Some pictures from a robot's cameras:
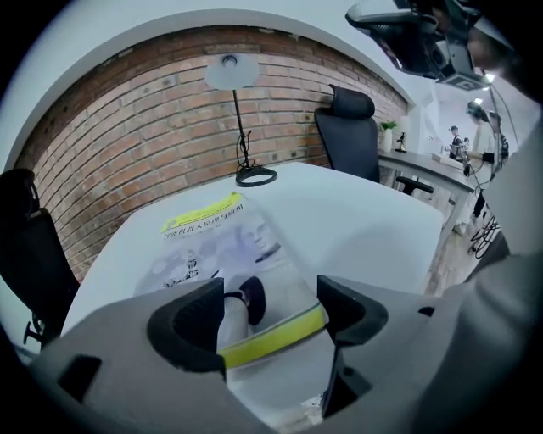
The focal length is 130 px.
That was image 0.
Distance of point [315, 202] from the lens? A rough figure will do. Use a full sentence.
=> In this image, the depth of point [315, 202] is roughly 25 cm.
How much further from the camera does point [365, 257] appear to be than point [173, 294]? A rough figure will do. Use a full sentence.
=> From the viewpoint, point [365, 257] is farther than point [173, 294] by approximately 8 cm.
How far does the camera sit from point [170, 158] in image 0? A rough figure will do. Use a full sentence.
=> Looking through the camera, point [170, 158] in image 0 is about 40 cm away.
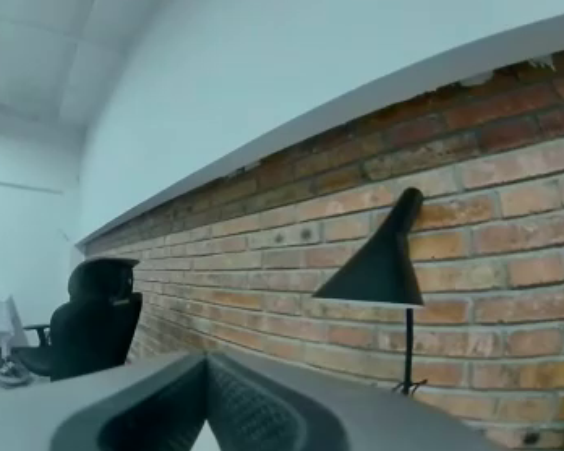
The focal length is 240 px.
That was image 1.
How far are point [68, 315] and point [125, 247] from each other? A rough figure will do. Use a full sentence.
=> Measured point to point, point [68, 315] and point [125, 247] are 98 cm apart.
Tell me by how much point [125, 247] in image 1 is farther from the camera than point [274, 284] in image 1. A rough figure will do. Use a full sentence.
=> The depth of point [125, 247] in image 1 minus the depth of point [274, 284] in image 1 comes out to 73 cm.
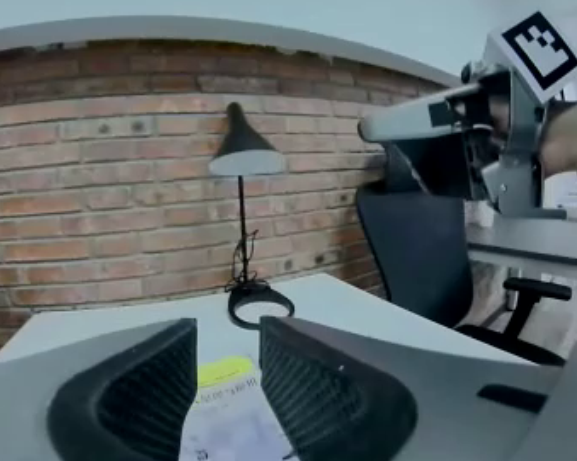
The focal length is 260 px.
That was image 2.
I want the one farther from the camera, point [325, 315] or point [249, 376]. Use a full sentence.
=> Out of point [325, 315] and point [249, 376], the one further from the camera is point [325, 315].
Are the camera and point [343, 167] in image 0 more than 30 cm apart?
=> yes
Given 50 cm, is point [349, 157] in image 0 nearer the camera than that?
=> no
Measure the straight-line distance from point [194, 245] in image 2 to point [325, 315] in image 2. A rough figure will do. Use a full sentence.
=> A straight line from point [194, 245] in image 2 to point [325, 315] in image 2 would be 36 cm long.
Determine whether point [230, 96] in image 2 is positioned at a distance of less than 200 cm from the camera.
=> yes
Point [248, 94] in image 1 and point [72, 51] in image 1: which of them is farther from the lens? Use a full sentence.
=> Comparing point [248, 94] in image 1 with point [72, 51] in image 1, the object at greater depth is point [72, 51] in image 1.
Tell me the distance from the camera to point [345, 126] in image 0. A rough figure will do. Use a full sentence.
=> The z-distance from the camera to point [345, 126] in image 0 is 54 cm.
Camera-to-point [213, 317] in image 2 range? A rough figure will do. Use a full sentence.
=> Relative to the camera, point [213, 317] in image 2 sits at a depth of 54 cm.
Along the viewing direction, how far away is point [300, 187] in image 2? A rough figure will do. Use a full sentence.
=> In camera coordinates, point [300, 187] in image 2 has a depth of 77 cm.
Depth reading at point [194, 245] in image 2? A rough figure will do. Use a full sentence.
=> The distance from the camera to point [194, 245] in image 2 is 64 cm.
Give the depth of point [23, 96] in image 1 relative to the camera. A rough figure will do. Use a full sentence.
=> Point [23, 96] in image 1 lies at roughly 169 cm from the camera.
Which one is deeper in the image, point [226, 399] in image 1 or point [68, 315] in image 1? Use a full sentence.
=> Out of point [68, 315] in image 1 and point [226, 399] in image 1, the one further from the camera is point [68, 315] in image 1.
